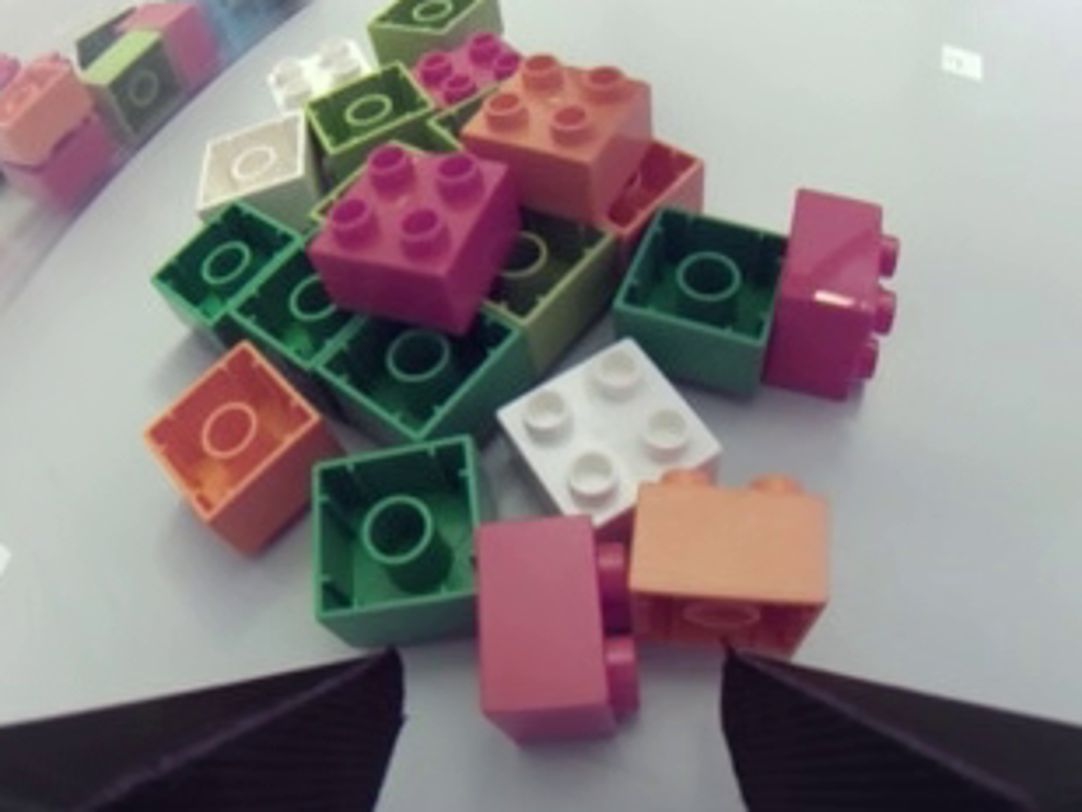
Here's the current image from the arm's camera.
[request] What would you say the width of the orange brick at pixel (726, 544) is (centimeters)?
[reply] 3.1 cm.
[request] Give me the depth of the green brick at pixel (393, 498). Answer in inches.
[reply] 5.7 in.
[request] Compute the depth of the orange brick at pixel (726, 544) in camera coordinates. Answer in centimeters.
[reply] 12.2 cm.
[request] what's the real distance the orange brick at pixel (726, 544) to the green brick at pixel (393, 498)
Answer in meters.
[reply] 0.062 m.
